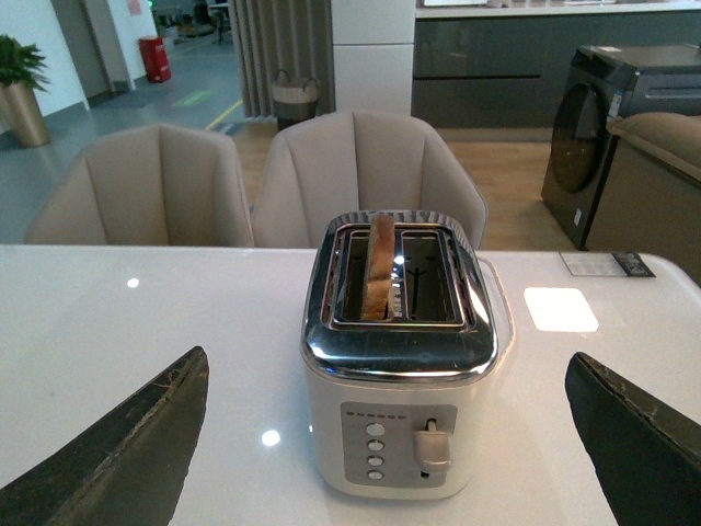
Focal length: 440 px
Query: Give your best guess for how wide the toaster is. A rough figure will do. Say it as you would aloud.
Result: fourteen centimetres
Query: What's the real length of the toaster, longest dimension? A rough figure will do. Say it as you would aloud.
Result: twenty-nine centimetres
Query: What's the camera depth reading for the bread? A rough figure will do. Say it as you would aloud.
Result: thirty-eight centimetres
